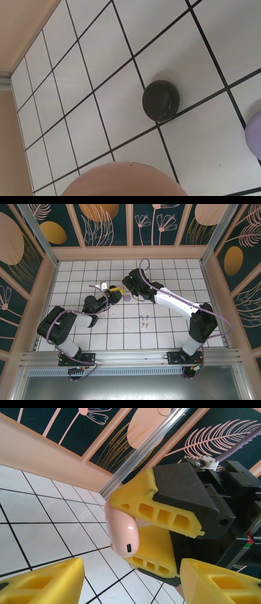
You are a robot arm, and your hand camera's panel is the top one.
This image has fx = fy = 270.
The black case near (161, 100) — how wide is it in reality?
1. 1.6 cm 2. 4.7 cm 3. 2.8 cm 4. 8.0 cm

2

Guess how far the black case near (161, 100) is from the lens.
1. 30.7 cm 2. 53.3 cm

1

